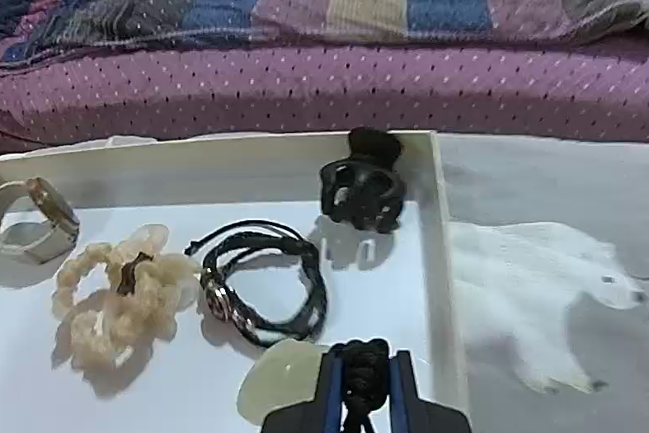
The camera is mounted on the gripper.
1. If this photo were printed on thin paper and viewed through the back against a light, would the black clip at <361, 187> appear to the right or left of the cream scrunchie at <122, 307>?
Left
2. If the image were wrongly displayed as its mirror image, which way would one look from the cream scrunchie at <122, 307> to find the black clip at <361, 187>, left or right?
Left
